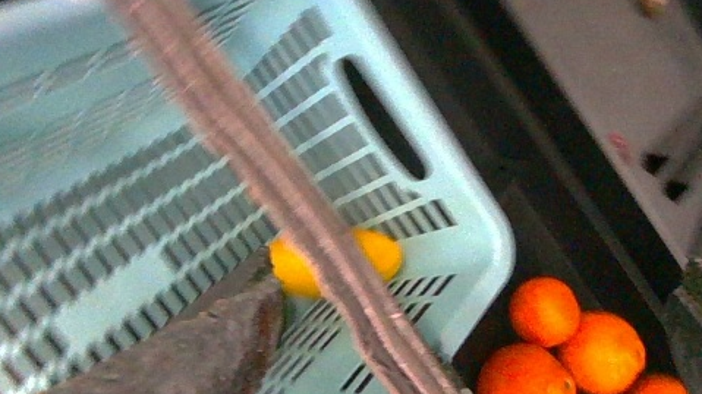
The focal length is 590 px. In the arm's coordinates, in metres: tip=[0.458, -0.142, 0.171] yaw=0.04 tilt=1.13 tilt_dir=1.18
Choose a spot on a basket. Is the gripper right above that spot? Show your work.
Basket: at (400, 233)
Spot straight below the gripper: (12, 375)
Offset right in the picture: about 0.232 m
Offset up in the picture: about 0.124 m
Picture right, in the arm's axes = (cos(yaw), sin(yaw)) = (cos(0.04), sin(0.04)) = (0.999, 0.040)
Picture up, in the arm's axes = (-sin(yaw), cos(yaw)) = (-0.040, 0.999)
Move = offset right * picture right + offset up * picture up = 0.232 * (0.999, 0.040) + 0.124 * (-0.040, 0.999) = (0.227, 0.133) m
New position = tip + move = (0.458, -0.142) + (0.227, 0.133) = (0.685, -0.009) m
Distance to move = sqrt(0.227^2 + 0.133^2) = 0.263 m
Lined up (within 0.02 m)? 0.263 >= 0.02, so no
